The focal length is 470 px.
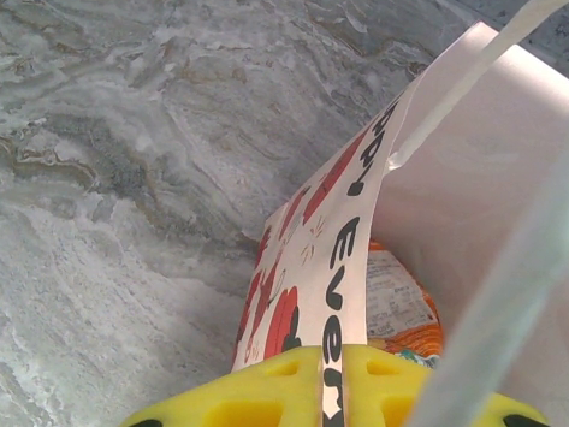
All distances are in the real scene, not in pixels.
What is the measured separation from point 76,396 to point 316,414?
298mm

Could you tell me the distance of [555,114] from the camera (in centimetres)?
17.5

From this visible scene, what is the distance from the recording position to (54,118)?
0.36 metres

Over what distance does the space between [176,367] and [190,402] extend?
0.942 feet

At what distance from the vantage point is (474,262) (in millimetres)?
318

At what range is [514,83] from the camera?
0.17 meters

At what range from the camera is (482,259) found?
310 millimetres

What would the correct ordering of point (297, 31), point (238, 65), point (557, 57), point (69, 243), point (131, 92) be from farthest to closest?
point (557, 57) > point (297, 31) > point (238, 65) > point (131, 92) > point (69, 243)

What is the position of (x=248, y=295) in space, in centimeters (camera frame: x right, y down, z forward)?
(-2.6, 6.0, 35.3)

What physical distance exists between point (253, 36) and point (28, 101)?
200 mm

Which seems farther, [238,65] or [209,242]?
[238,65]

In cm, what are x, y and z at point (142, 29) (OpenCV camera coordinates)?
(-12.2, -15.9, 40.9)

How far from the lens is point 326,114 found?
44.5 centimetres

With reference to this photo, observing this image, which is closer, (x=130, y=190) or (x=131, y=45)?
(x=130, y=190)

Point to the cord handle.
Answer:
(558,205)

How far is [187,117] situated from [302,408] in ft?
1.18

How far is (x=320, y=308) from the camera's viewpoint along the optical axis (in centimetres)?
13.7

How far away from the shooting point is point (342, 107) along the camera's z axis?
1.489 feet
